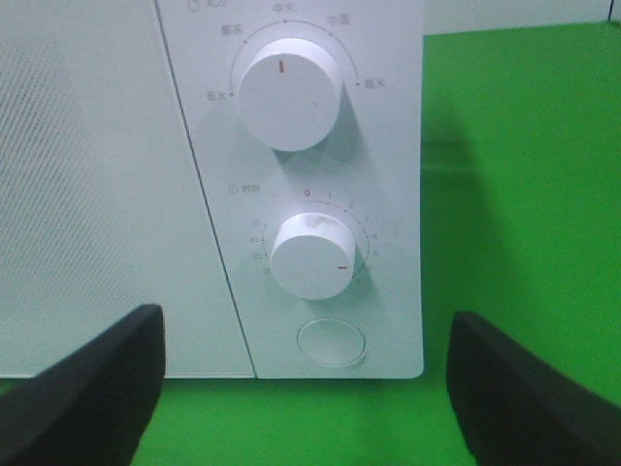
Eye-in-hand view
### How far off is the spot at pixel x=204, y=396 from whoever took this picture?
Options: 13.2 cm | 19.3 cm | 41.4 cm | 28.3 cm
28.3 cm

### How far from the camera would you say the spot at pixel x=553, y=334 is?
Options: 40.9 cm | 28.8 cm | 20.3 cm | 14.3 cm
28.8 cm

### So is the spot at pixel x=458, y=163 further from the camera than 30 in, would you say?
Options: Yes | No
No

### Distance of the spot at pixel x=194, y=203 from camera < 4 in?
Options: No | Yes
No

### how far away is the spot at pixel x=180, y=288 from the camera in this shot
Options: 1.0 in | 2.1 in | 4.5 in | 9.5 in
9.5 in

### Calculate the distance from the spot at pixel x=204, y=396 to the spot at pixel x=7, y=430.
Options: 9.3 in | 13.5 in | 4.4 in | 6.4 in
9.3 in

